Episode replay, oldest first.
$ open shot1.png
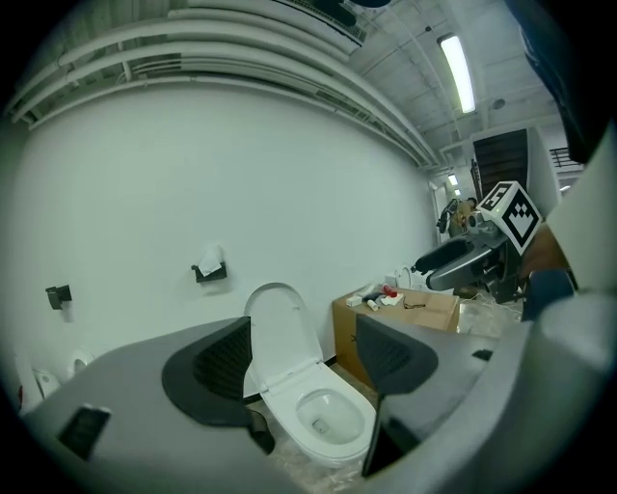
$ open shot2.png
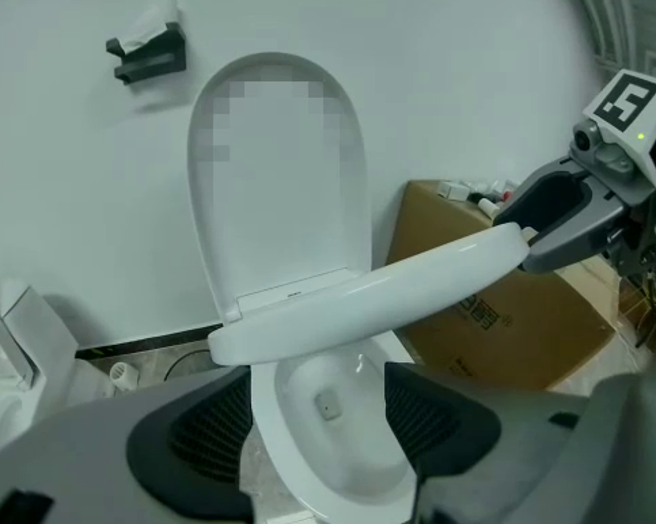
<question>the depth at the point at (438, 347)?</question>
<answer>Approx. 76.1 cm.</answer>
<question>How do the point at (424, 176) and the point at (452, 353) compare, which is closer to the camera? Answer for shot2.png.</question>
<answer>The point at (452, 353).</answer>
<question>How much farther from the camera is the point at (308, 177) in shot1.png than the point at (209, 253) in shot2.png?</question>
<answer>69.7 cm.</answer>
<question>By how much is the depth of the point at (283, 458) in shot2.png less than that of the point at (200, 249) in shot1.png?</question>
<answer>45.1 cm.</answer>
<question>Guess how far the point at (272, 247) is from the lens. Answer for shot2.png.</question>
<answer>Approx. 46.2 cm.</answer>
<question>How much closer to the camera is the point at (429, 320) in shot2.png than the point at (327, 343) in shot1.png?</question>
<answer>35.5 cm.</answer>
